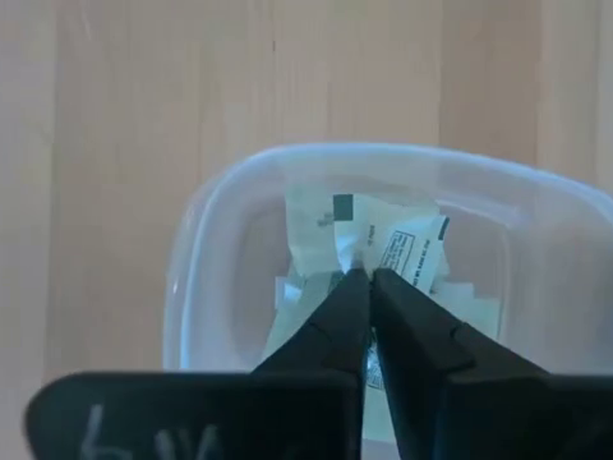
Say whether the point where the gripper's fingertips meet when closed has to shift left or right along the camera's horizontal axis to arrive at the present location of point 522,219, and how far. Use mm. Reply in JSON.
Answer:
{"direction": "right", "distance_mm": 78}

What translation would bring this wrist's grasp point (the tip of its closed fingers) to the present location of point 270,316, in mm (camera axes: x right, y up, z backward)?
(-29, -13, -46)

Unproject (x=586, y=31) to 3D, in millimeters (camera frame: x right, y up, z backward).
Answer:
(129, 91, -182)

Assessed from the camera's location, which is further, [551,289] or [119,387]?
[551,289]

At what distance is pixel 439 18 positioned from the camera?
0.168 meters

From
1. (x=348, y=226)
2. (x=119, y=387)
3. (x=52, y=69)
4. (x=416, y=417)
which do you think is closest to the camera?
(x=119, y=387)

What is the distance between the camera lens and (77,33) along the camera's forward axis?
14.1 centimetres

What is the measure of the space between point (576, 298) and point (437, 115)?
105mm

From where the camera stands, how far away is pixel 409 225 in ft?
0.347

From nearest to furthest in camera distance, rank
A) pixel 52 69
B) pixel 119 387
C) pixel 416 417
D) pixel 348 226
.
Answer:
pixel 119 387
pixel 416 417
pixel 348 226
pixel 52 69

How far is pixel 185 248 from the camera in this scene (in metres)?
0.149

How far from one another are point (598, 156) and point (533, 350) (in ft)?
0.309

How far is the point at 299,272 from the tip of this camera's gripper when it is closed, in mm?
19

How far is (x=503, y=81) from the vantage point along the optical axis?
174 millimetres

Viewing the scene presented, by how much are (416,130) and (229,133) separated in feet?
0.243

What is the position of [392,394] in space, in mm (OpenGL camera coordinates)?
(18, -35, -87)

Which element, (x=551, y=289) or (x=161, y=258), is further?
(x=551, y=289)

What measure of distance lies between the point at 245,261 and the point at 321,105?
6.5 cm

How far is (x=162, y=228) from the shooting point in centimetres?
14.7

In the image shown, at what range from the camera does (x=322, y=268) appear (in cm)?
10.7

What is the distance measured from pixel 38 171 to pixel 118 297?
0.048 m

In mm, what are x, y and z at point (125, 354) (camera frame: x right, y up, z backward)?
(-61, -42, -145)

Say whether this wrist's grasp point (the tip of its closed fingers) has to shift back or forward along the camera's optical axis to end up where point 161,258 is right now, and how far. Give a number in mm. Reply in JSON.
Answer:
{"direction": "forward", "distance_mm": 39}

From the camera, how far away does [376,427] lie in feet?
0.355

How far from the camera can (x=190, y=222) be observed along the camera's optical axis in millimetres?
149

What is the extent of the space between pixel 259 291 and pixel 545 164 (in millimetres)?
136

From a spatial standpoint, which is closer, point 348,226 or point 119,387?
point 119,387
